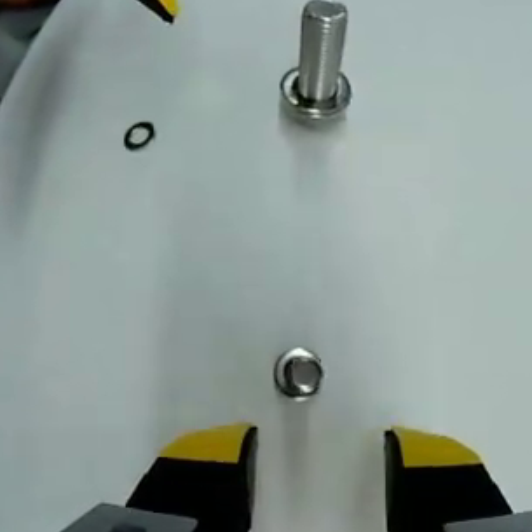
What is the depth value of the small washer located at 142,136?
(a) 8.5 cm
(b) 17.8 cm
(b)

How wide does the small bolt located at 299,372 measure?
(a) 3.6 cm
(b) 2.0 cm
(b)

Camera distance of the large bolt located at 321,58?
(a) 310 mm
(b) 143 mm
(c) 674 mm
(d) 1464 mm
(b)

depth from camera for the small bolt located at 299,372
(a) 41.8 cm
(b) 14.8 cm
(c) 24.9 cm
(b)

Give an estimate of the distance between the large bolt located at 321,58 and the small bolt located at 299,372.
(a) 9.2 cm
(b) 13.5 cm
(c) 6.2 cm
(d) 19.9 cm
(b)

